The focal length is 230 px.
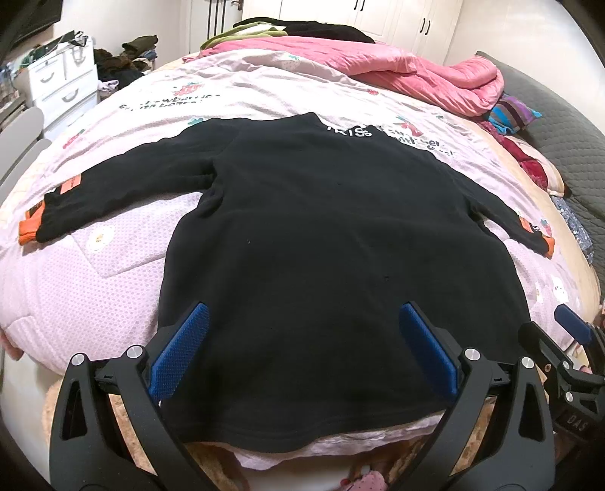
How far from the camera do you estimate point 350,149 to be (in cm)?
34.3

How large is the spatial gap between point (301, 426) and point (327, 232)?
163mm

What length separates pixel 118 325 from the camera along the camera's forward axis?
0.135 metres

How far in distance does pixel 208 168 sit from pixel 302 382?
230 millimetres

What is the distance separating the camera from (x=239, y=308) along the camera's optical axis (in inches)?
6.09

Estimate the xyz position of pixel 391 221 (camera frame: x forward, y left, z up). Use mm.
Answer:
(239, -96, 20)

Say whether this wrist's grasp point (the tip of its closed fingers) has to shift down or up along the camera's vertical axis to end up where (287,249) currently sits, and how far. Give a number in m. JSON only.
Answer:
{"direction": "up", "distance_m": 0.027}

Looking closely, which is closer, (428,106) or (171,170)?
(171,170)

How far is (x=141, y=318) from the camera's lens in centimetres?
14.4

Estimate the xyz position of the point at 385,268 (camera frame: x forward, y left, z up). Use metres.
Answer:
(0.201, -0.076, -0.026)

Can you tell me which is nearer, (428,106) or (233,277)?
(233,277)

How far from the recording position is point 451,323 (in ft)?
0.587

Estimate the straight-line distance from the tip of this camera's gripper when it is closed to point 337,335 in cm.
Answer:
4.9

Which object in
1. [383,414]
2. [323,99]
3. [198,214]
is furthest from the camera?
[323,99]

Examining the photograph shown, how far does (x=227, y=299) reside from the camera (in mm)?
156

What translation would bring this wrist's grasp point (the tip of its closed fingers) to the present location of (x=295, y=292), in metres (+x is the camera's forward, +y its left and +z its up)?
(0.038, 0.005, -0.004)

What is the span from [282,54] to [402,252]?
2.294ft

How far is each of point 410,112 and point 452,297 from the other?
2.015 ft

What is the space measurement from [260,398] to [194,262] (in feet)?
0.360

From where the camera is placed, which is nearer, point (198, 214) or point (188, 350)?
point (188, 350)

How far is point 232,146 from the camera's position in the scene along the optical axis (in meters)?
0.279

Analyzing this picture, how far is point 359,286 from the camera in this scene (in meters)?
0.183

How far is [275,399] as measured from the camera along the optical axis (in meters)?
0.127

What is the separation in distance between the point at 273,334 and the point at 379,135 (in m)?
0.404

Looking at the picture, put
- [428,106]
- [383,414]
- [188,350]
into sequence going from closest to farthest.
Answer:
[188,350]
[383,414]
[428,106]

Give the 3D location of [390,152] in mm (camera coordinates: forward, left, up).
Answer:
(364, -153, 153)

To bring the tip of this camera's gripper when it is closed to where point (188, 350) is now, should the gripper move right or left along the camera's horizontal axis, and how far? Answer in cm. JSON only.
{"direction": "left", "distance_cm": 5.0}
